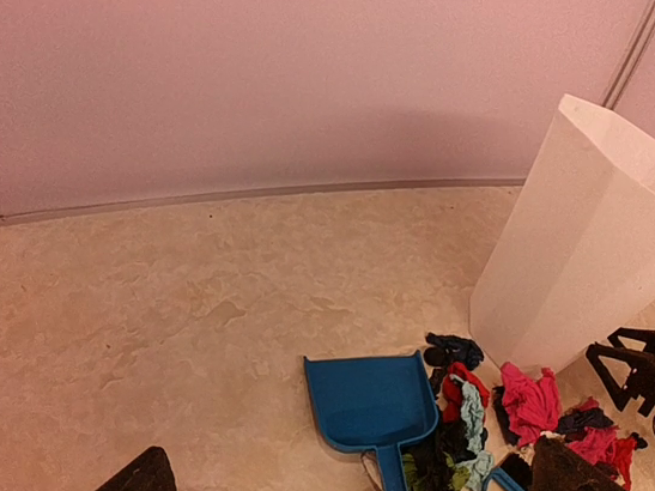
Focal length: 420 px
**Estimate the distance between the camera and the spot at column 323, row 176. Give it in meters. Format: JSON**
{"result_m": 0.668}

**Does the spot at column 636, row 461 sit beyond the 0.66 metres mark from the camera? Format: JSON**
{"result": false}

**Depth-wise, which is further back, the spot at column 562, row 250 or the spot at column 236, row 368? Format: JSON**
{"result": "spot at column 236, row 368"}

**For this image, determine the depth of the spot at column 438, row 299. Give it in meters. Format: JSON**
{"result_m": 0.534}

